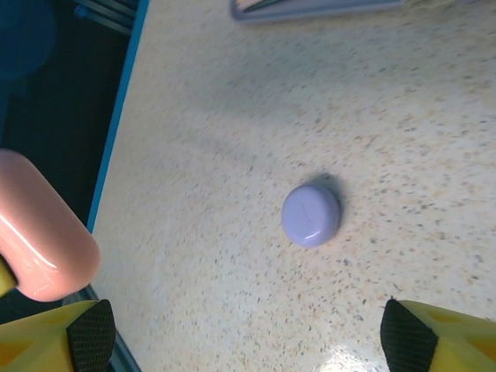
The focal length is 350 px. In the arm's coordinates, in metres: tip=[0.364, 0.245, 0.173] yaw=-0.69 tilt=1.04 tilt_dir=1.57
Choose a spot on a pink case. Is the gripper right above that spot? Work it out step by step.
Pink case: at (22, 224)
Spot straight below the gripper: (455, 298)
Offset right in the picture ≈ -0.059 m
Offset up in the picture ≈ 0.029 m
Picture right, in the arm's axes = (cos(yaw), sin(yaw)) = (cos(-0.69), sin(-0.69)) = (0.771, -0.637)
Picture up, in the arm's axes = (-sin(yaw), cos(yaw)) = (0.637, 0.771)
Move = offset right * picture right + offset up * picture up = -0.059 * (0.771, -0.637) + 0.029 * (0.637, 0.771) = (-0.027, 0.060) m
Target = tip + move = (0.364, 0.245) + (-0.027, 0.060) = (0.337, 0.305) m
Length of the move = sqrt((-0.027)^2 + 0.060^2) = 0.066 m
Lined up (within 0.02 m)? 0.066 >= 0.02, so no
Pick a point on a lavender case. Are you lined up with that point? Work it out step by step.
Lavender case: at (312, 214)
Spot straight below the gripper: (455, 298)
Offset right in the picture ≈ -0.081 m
Offset up in the picture ≈ 0.059 m
Picture right, in the arm's axes = (cos(yaw), sin(yaw)) = (cos(-0.69), sin(-0.69)) = (0.771, -0.637)
Picture up, in the arm's axes = (-sin(yaw), cos(yaw)) = (0.637, 0.771)
Move = offset right * picture right + offset up * picture up = -0.081 * (0.771, -0.637) + 0.059 * (0.637, 0.771) = (-0.025, 0.097) m
Target = tip + move = (0.364, 0.245) + (-0.025, 0.097) = (0.339, 0.342) m
Length of the move = sqrt((-0.025)^2 + 0.097^2) = 0.100 m
Lined up (within 0.02 m)? 0.100 >= 0.02, so no
